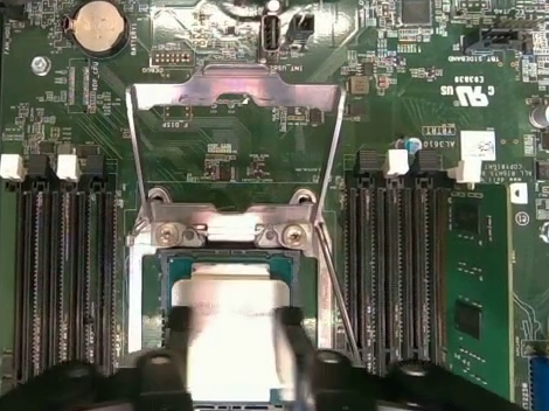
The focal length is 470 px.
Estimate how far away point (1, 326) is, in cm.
17.4
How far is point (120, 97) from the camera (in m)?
0.176
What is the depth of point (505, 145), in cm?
17.5
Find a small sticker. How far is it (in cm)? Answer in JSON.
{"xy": [477, 144], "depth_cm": 17.5}
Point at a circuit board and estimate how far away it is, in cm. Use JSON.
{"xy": [459, 270], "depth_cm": 15.8}
